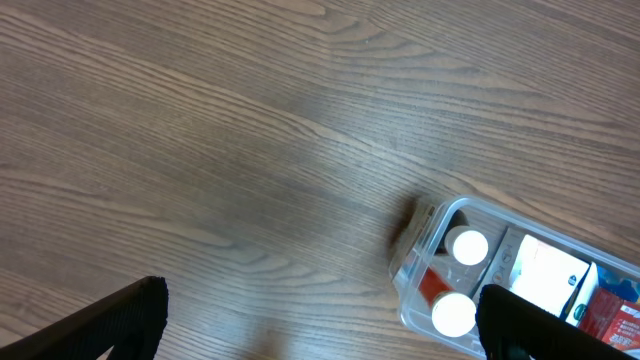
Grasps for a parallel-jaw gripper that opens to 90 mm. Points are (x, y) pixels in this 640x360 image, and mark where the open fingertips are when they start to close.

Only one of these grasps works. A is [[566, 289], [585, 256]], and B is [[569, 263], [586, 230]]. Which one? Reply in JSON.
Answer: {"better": "B", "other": "finger_hits_object"}

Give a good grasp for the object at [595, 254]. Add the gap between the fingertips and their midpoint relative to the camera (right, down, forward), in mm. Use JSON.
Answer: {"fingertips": [[556, 252], [568, 227]], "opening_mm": 31, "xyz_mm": [271, 67, 362]}

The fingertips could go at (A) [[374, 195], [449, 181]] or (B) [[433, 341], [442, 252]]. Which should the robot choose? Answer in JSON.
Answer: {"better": "B", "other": "slips"}

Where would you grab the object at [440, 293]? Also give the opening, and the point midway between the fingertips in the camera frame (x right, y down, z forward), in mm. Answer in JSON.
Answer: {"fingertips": [[417, 339], [447, 251]], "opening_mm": 81, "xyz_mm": [93, 97, 273]}

